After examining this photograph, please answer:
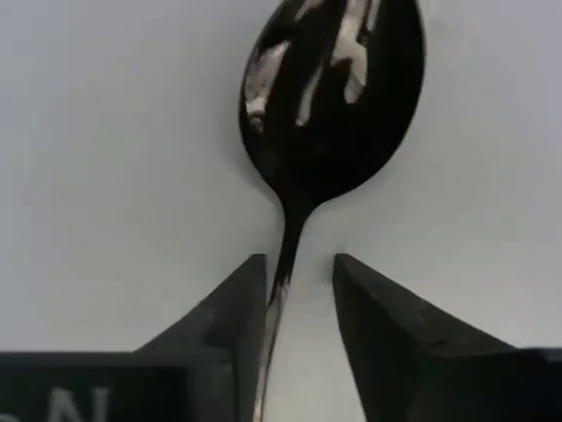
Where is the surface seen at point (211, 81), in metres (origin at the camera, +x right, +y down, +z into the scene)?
(-0.017, -0.031, 0.090)

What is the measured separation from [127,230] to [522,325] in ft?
0.385

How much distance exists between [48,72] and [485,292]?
129 mm

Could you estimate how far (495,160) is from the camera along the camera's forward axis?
0.095 meters

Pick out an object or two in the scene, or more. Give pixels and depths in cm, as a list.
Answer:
- all-dark metal spoon (327, 100): 8.6 cm

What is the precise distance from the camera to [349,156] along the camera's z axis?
9.1cm

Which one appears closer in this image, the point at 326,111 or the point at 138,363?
the point at 138,363

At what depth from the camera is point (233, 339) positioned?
6.0cm

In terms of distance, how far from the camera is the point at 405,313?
7.2cm

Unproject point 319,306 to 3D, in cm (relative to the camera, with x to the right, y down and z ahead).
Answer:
(1.1, 2.8, 11.2)

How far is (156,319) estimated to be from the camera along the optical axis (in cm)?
11.5

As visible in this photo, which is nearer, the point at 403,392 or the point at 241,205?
the point at 403,392

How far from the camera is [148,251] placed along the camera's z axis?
107 millimetres

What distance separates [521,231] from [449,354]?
61mm

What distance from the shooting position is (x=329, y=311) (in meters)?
0.112

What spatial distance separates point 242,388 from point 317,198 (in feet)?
0.157

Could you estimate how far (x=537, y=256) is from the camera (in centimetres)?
10.4

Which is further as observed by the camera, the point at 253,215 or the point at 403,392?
the point at 253,215
